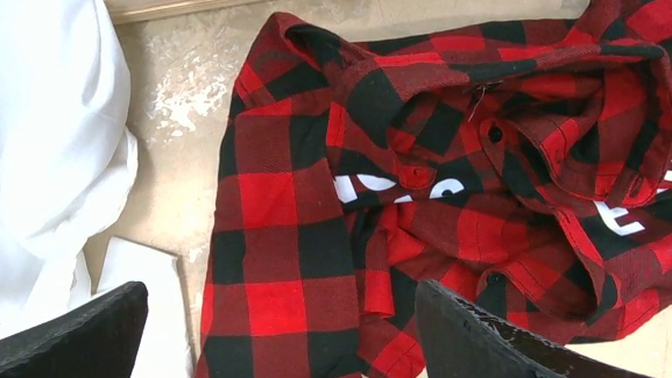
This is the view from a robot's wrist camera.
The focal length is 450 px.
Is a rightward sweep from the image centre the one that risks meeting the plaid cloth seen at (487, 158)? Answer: yes
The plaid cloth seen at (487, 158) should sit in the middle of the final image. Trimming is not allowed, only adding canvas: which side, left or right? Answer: right
